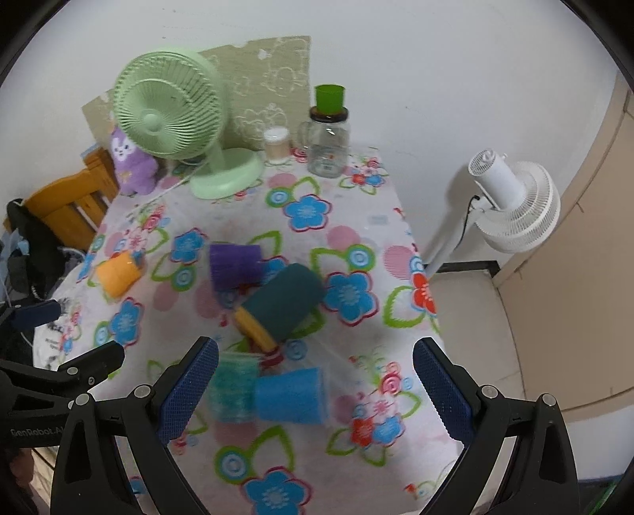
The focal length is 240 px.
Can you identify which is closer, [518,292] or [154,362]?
[154,362]

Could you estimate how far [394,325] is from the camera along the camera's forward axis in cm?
31.8

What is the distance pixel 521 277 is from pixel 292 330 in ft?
4.168

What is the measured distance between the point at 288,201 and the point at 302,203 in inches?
1.15

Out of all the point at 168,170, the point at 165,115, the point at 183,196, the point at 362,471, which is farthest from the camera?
the point at 168,170

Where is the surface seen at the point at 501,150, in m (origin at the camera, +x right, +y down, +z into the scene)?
(0.590, -0.382, 0.531)

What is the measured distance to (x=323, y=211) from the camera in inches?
16.86

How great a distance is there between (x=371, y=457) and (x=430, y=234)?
86.1 centimetres

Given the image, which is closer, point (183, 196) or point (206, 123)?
point (206, 123)

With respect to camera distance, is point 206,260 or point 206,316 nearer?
point 206,316

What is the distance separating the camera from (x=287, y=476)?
8.52 inches

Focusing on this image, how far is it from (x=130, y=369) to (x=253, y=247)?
11.06 inches

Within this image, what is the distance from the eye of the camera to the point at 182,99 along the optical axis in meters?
0.232

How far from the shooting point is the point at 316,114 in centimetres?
36.9

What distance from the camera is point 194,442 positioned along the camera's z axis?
23.3 centimetres

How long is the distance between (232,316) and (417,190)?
2.169 feet

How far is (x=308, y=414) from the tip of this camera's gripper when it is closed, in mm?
133

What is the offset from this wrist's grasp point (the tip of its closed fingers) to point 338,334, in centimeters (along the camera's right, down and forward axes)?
(3.0, 4.7, 18.5)

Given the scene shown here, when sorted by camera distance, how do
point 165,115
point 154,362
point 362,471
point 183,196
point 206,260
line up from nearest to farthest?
point 362,471 < point 165,115 < point 154,362 < point 206,260 < point 183,196

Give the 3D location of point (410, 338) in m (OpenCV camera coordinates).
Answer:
(0.131, 0.092, 0.308)

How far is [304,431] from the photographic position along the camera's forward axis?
0.817 feet

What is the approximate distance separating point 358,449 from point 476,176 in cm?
61.1

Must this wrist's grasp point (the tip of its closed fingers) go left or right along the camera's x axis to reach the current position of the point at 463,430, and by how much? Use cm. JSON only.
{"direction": "right", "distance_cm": 4.9}

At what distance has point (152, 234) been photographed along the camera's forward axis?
0.414 metres

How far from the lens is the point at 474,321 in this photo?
1.066 metres

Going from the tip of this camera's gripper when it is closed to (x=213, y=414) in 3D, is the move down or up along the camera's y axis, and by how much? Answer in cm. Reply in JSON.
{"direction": "down", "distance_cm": 12.3}

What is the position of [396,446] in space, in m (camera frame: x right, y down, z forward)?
(0.101, 0.217, 0.233)
